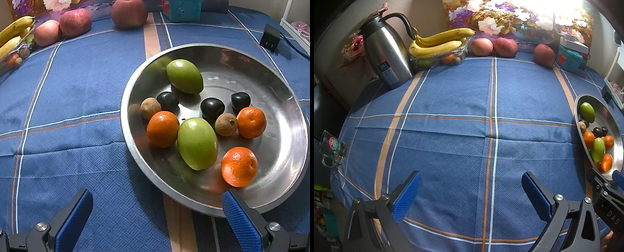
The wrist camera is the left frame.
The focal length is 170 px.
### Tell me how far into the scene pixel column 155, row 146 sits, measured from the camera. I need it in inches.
I'd estimate 7.1 in.

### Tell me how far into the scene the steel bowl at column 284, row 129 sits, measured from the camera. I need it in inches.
I'd estimate 7.4 in.

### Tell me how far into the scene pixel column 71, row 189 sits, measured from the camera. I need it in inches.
I'd estimate 6.7 in.

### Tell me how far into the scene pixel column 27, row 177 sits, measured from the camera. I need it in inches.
I'd estimate 7.0 in.

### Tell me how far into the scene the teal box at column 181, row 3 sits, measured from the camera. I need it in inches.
I'd estimate 11.8 in.

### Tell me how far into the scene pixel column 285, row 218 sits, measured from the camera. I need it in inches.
I'd estimate 5.3 in.

